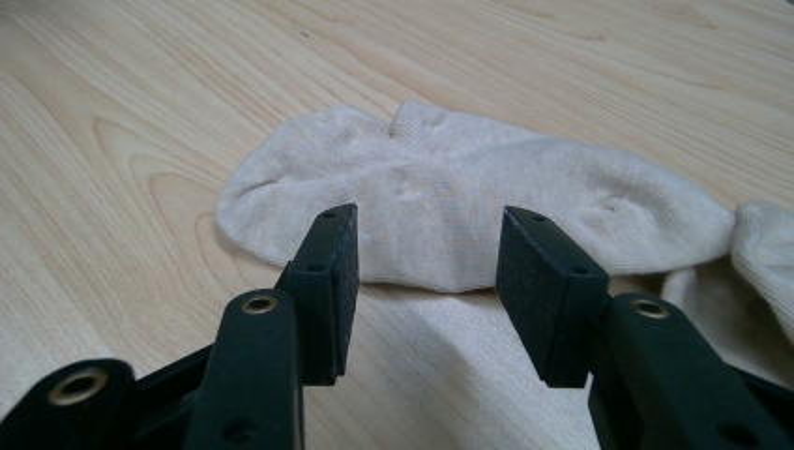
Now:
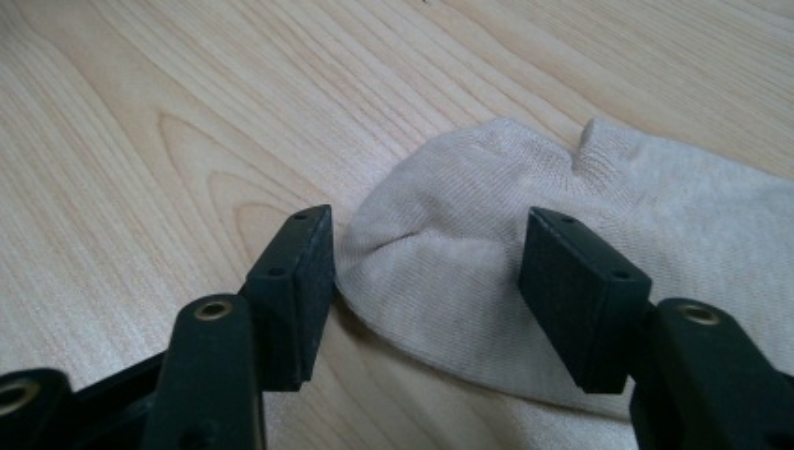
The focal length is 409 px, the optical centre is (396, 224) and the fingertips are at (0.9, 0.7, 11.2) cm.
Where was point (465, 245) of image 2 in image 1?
[306, 183]
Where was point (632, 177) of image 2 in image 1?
[430, 135]
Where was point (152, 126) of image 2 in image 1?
[88, 127]
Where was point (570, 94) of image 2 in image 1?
[408, 92]
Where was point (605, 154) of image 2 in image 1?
[410, 121]
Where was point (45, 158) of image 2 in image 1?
[2, 152]
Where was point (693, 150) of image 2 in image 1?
[484, 120]
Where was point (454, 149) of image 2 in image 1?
[301, 124]
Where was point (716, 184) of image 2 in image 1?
[496, 139]
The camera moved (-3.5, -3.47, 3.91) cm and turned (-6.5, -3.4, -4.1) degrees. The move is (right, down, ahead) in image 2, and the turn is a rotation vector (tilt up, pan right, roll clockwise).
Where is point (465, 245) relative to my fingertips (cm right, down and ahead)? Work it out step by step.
In image 1: (306, 183)
Lens distortion: small
With the camera's turn undone = (306, 183) rotated by (6.5, 3.4, 4.1) degrees = (335, 131)
Shift in x = 335 - 465 = -130 px
Pixels from centre = 335 - 396 = -61 px
Depth = (focal length × move right - pixels from centre × move ahead) / shift = (409 × (-3.5) - (-61) × 3.91) / (-130) = (-1431.5 - (-238.51)) / (-130) = -1192.99 / (-130) = 9.2 cm
Right of the camera = (x - centre x) × depth / focal length = (465 - 396) × 9.2 / 409 = 1.6 cm
Down from the camera = (y - centre y) × depth / focal length = (245 - 224) × 9.2 / 409 = 0.5 cm
From the fingertips = (right, down, depth) - fingertips = (1.6, 0.5, 9.2) - (0.9, 0.7, 11.2) = (0.7, -0.2, -2.0) cm
Would closing now pinch that exact spot? yes
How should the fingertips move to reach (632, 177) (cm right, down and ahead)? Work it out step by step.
In image 1: (430, 135)
Lens distortion: small
With the camera's turn undone = (430, 135) rotated by (6.5, 3.4, 4.1) degrees = (464, 88)
Shift in x = 464 - 632 = -168 px
Pixels from centre = 464 - 396 = 68 px
Depth = (focal length × move right - pixels from centre × move ahead) / shift = (409 × (-3.5) - 68 × 3.91) / (-168) = (-1431.5 - 265.88) / (-168) = -1697.38 / (-168) = 10.1 cm
Right of the camera = (x - centre x) × depth / focal length = (632 - 396) × 10.1 / 409 = 5.8 cm
Down from the camera = (y - centre y) × depth / focal length = (177 - 224) × 10.1 / 409 = -1.2 cm
From the fingertips = (right, down, depth) - fingertips = (5.8, -1.2, 10.1) - (0.9, 0.7, 11.2) = (4.9, -1.9, -1.1) cm
Would closing now pinch that exact spot? no
